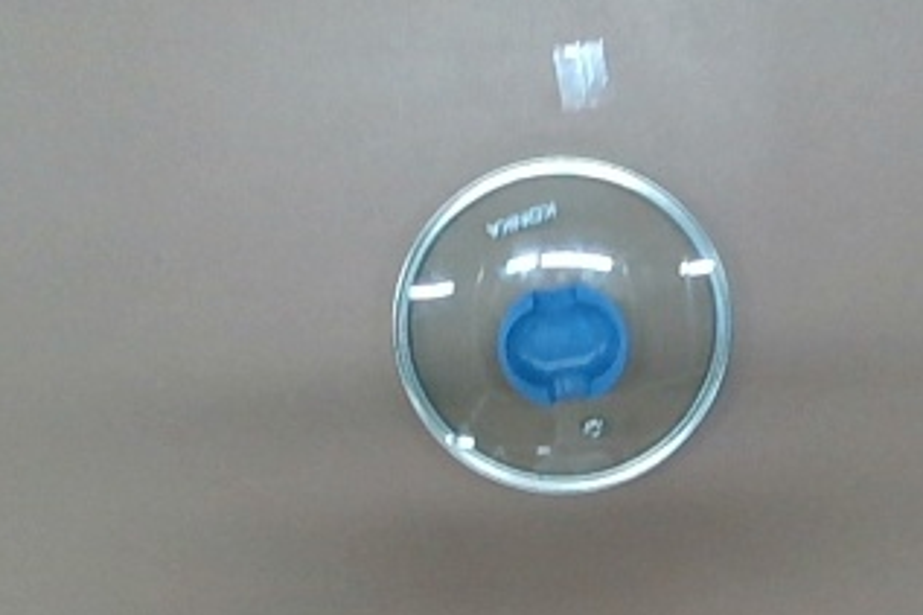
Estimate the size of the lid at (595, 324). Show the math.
Real size ≈ 17.3 cm
Opposite edges: (394, 324), (729, 324)
Size in pixels = 729 − 394 = 335 px
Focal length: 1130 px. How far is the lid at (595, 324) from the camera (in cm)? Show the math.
Depth = focal length × real size ÷ size in pixels = 1130 × 17.3 ÷ 335 = 58.4 cm
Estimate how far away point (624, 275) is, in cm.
58.1
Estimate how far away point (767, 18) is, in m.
0.56
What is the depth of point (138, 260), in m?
0.59
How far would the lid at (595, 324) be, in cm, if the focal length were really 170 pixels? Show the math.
Depth = focal length × real size ÷ size in pixels = 170 × 17.3 ÷ 335 = 8.8 cm
